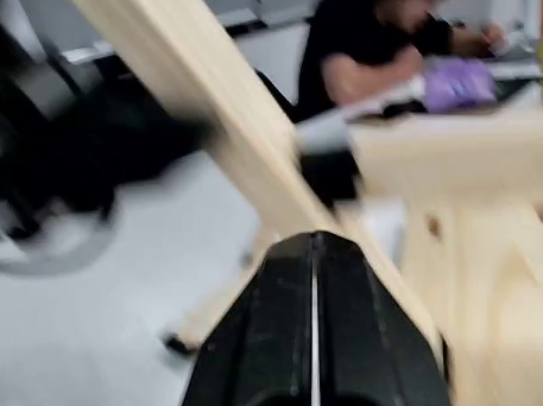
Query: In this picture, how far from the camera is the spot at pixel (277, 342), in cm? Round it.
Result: 6
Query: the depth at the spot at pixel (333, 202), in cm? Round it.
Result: 18
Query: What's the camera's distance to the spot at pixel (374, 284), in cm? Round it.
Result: 7
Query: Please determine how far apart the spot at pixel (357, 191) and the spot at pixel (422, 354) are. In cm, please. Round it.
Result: 12
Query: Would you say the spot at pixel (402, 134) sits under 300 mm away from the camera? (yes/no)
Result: Yes
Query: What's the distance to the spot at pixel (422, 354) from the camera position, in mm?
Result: 57
